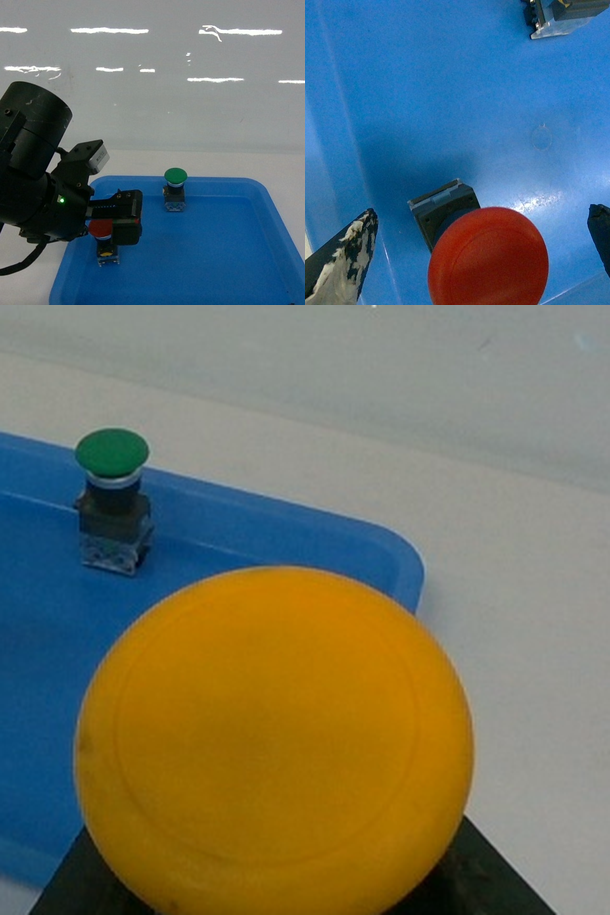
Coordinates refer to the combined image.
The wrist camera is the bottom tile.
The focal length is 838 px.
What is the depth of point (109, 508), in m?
0.431
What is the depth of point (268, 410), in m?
0.621
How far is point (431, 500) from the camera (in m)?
0.531
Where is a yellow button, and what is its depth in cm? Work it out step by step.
Position in the image: (274, 751)
Endpoints: (135, 893), (413, 616)
Size in the image = sqrt((413 - 135)**2 + (893 - 616)**2) = 392 px
Actual size ~ 3.6 cm
Depth = focal length * actual size / size in the image = 838 * 3.6 / 392 = 7.7 cm
